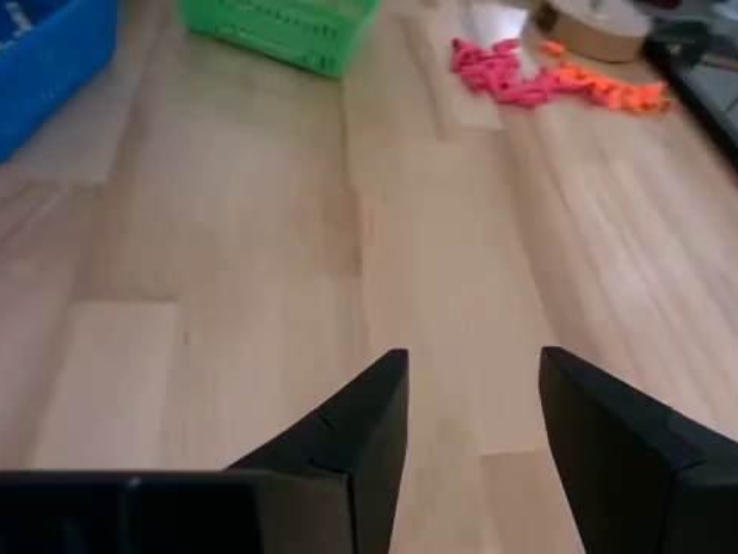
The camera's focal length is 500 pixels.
remaining stroke from the jaw tips to the blue basket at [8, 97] - 16.5 cm
shift to point the jaws at the blue basket - left by 22.1 cm; up by 5.4 cm
